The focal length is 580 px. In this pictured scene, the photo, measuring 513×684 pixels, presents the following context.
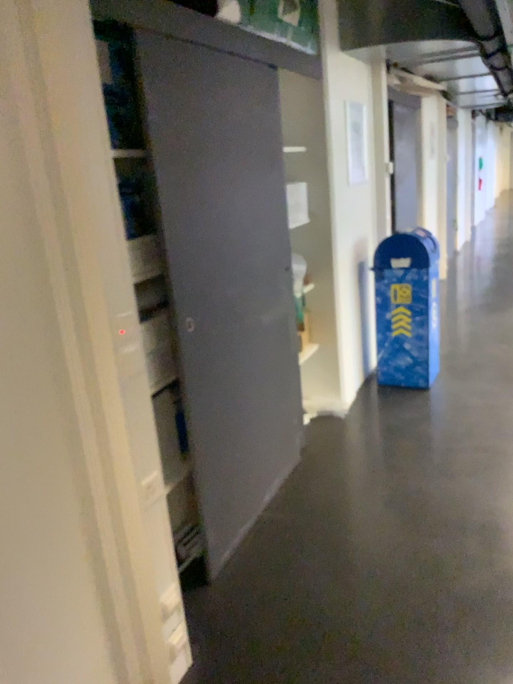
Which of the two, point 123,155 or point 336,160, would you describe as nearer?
point 123,155

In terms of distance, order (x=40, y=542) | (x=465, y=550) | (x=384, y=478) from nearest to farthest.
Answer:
(x=40, y=542) < (x=465, y=550) < (x=384, y=478)

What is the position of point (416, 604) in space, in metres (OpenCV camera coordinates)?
(0.58, 0.97, 2.08)

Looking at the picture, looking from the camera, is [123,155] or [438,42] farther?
[438,42]

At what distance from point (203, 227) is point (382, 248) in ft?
6.63

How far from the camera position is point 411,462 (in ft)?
9.98

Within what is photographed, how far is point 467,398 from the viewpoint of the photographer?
3773 mm

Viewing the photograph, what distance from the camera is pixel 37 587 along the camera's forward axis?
1427 mm

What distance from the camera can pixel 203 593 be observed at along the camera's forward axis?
7.34 ft

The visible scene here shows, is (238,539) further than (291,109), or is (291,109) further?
(291,109)

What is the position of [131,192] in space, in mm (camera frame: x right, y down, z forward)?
(-426, -487, 1979)

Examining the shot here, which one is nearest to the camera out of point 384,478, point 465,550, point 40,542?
point 40,542

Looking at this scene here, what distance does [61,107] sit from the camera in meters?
1.36

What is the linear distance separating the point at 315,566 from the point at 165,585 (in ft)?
2.49

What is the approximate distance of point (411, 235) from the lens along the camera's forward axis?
153 inches

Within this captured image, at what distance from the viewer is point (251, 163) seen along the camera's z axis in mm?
2551

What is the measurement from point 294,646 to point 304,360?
5.85 feet

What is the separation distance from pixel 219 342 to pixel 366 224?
2.13 m

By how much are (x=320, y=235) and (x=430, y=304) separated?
97cm

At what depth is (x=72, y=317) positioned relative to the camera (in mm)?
1479

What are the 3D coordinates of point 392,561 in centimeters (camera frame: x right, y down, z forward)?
(55, 91, 231)

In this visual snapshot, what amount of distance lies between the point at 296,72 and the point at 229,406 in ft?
5.82

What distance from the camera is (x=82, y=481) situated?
61.4 inches
